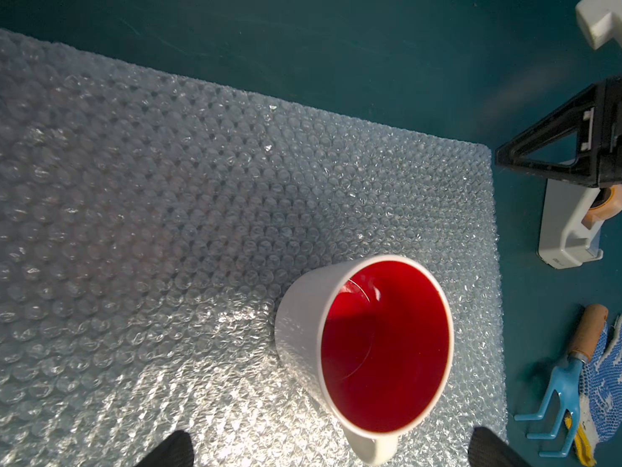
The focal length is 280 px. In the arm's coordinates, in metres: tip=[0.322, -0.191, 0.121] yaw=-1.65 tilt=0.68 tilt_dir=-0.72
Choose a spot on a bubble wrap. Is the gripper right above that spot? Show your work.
Bubble wrap: pixel (143, 197)
Where the gripper would land: (263, 350)
Offset right in the picture ≈ -0.070 m
Offset up in the picture ≈ 0.089 m
Picture right, in the arm's axes = (cos(yaw), sin(yaw)) = (cos(-1.65), sin(-1.65)) = (-0.079, -0.997)
Picture up, in the arm's axes = (-sin(yaw), cos(yaw)) = (0.997, -0.079)
Move = offset right × picture right + offset up × picture up = -0.070 × (-0.079, -0.997) + 0.089 × (0.997, -0.079) = (0.094, 0.063) m
Goal = tip + move = (0.322, -0.191) + (0.094, 0.063) = (0.416, -0.128) m
Length of the move = √(0.094² + 0.063²) = 0.113 m
Lined up (within 0.02 m)? 0.113 ≥ 0.02, so no
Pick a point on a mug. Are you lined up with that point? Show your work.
Mug: pixel (365, 321)
Where the gripper would land: (263, 350)
Offset right in the picture ≈ 0.075 m
Offset up in the picture ≈ 0.014 m
Picture right, in the arm's axes = (cos(yaw), sin(yaw)) = (cos(-1.65), sin(-1.65)) = (-0.079, -0.997)
Picture up, in the arm's axes = (-sin(yaw), cos(yaw)) = (0.997, -0.079)
Move = offset right × picture right + offset up × picture up = 0.075 × (-0.079, -0.997) + 0.014 × (0.997, -0.079) = (0.008, -0.076) m
Goal = tip + move = (0.322, -0.191) + (0.008, -0.076) = (0.330, -0.267) m
Length of the move = √(0.008² + (-0.076)²) = 0.076 m
Lined up (within 0.02 m)? 0.076 ≥ 0.02, so no
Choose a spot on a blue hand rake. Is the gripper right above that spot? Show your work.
Blue hand rake: pixel (563, 383)
Where the gripper would land: (263, 350)
Offset right in the picture ≈ 0.331 m
Offset up in the picture ≈ -0.066 m
Picture right, in the arm's axes = (cos(yaw), sin(yaw)) = (cos(-1.65), sin(-1.65)) = (-0.079, -0.997)
Picture up, in the arm's axes = (-sin(yaw), cos(yaw)) = (0.997, -0.079)
Move = offset right × picture right + offset up × picture up = 0.331 × (-0.079, -0.997) + (-0.066) × (0.997, -0.079) = (-0.092, -0.325) m
Goal = tip + move = (0.322, -0.191) + (-0.092, -0.325) = (0.230, -0.516) m
Length of the move = √((-0.092)² + (-0.325)²) = 0.338 m
Lined up (within 0.02 m)? 0.338 ≥ 0.02, so no
